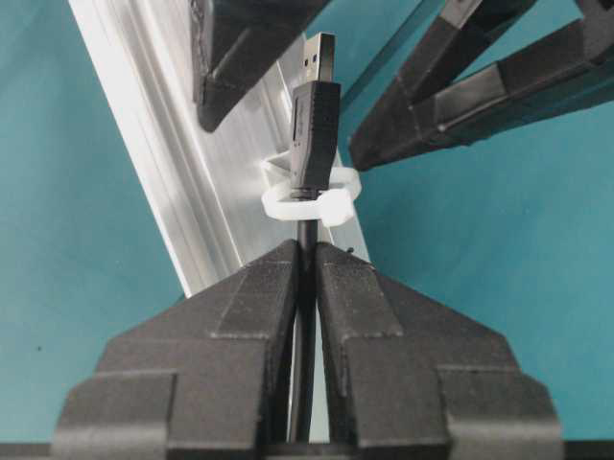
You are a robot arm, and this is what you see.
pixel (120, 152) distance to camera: 20.3 cm.
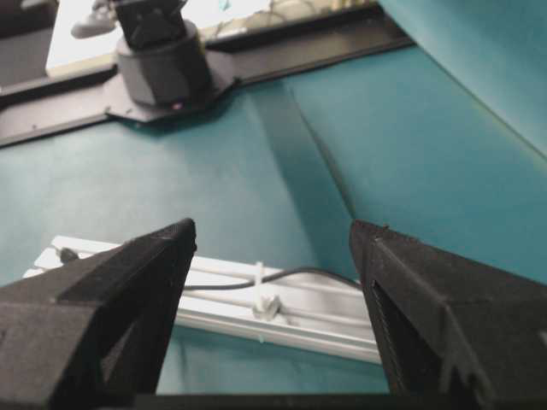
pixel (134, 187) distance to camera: 66.9 cm.
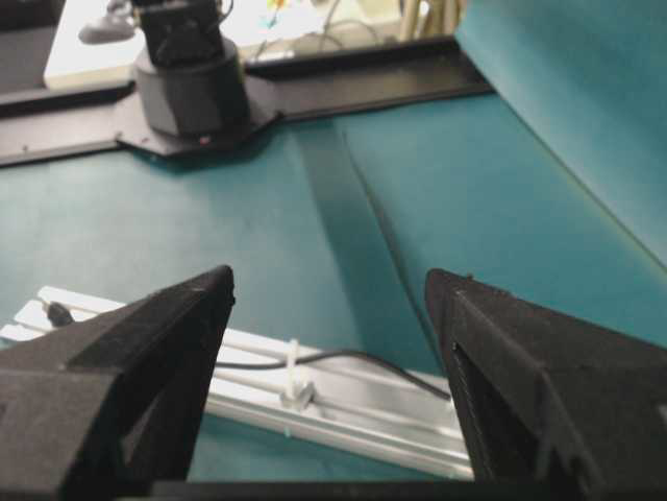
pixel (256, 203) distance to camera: 69.1 cm.
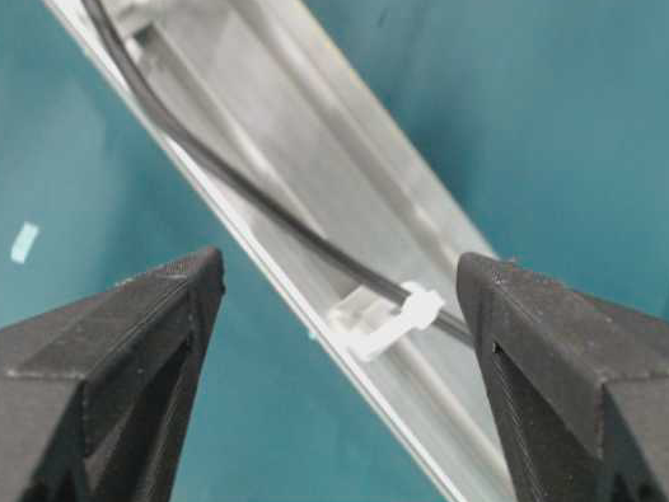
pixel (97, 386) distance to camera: 8.7 cm.
